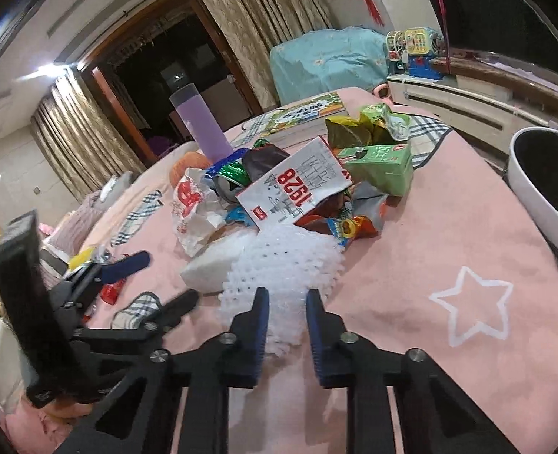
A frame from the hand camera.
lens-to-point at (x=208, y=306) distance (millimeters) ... 190
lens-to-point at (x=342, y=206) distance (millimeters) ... 173
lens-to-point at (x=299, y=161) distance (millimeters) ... 173
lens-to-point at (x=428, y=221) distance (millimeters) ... 151
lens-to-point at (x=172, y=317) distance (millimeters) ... 137
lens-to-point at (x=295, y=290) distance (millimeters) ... 127
